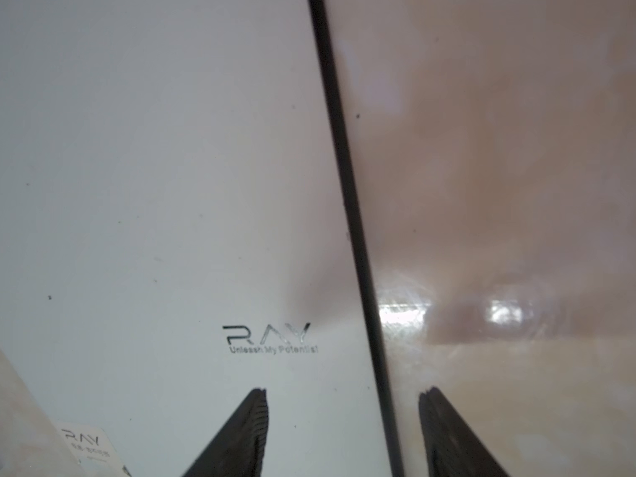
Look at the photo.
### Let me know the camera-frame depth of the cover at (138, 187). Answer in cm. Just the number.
12.4

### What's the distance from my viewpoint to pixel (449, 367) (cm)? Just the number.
10.5

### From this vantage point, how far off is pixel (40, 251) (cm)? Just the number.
16.4

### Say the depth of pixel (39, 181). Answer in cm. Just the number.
14.4

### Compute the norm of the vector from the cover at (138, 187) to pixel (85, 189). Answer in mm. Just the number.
31

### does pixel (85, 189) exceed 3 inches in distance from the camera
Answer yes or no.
yes

